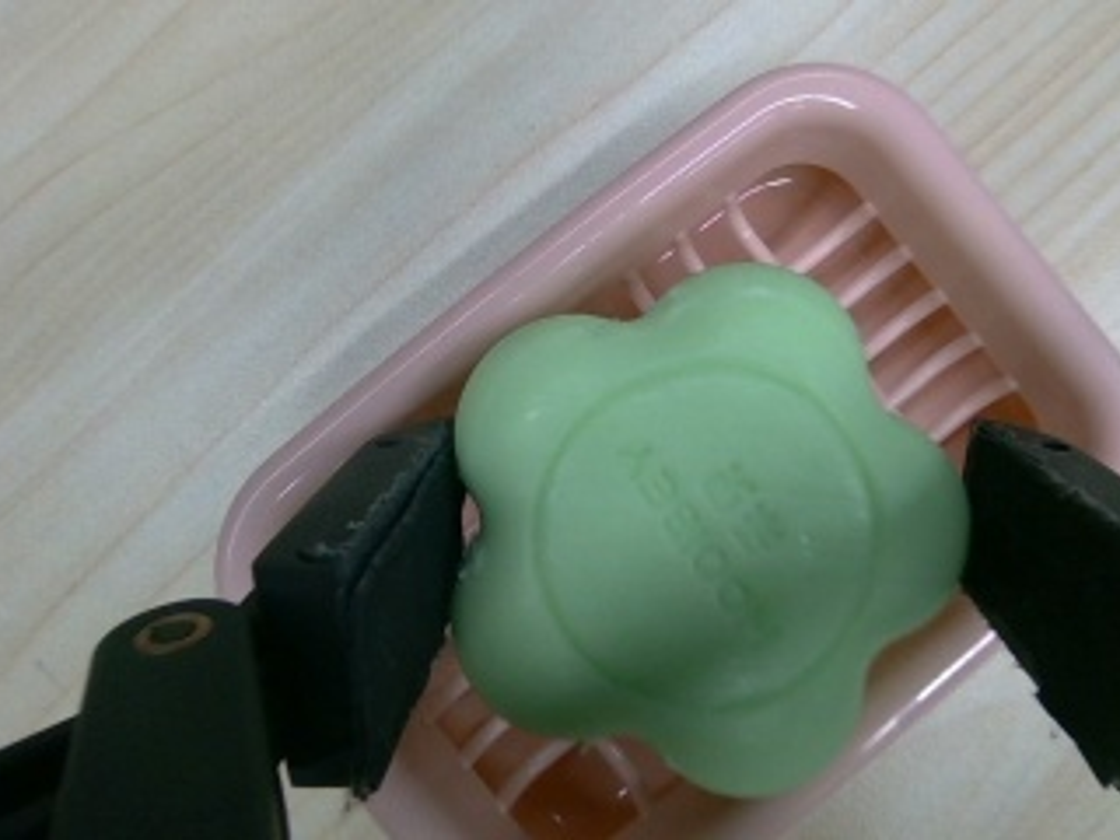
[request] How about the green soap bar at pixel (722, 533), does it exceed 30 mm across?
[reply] yes
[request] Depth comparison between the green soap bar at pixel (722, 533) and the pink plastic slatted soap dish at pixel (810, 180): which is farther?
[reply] the pink plastic slatted soap dish
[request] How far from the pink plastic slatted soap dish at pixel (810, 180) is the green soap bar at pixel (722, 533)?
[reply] roughly 7.1 cm
